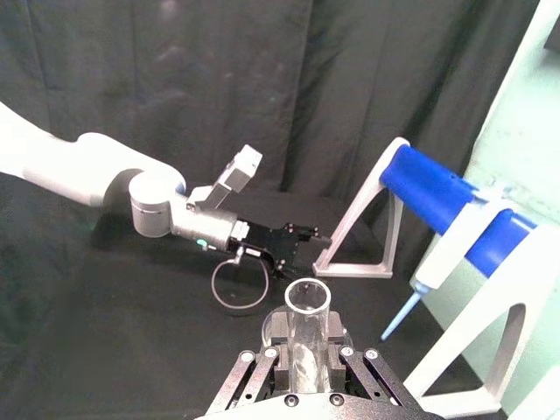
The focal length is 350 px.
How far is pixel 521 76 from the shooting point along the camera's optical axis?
2.672ft

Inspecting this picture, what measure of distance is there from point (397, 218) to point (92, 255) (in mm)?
534

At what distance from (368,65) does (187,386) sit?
777mm

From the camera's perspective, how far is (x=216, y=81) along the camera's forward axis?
0.809 metres

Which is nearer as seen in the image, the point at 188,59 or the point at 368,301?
the point at 368,301

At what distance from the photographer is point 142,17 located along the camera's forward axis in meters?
0.737

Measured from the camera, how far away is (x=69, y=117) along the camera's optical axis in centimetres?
82.6

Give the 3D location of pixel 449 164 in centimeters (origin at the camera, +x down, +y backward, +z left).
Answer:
(-13.0, -95.7, -47.4)

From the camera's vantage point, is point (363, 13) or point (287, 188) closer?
point (363, 13)

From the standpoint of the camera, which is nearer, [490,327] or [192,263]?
[192,263]

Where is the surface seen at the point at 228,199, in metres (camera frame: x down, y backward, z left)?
(-0.027, -0.857, 0.126)

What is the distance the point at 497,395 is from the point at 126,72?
0.917 metres

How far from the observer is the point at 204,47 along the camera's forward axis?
77.3cm

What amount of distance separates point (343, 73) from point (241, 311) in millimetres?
617

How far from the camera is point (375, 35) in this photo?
31.60 inches

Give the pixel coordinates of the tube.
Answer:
(307,346)

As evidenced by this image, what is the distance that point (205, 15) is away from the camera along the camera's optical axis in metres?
0.743

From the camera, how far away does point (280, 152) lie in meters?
0.914
